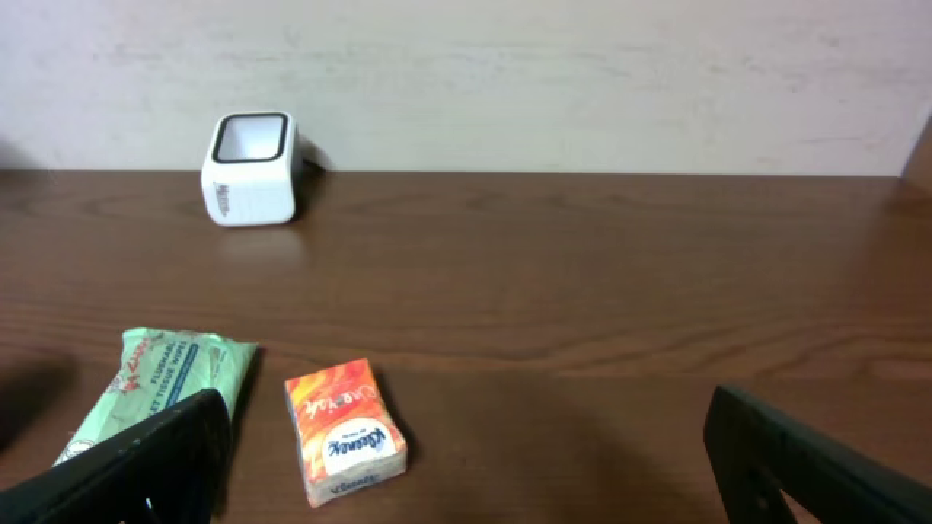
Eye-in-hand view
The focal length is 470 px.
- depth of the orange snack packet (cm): 24.2
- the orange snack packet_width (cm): 4.8
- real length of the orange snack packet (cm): 6.9
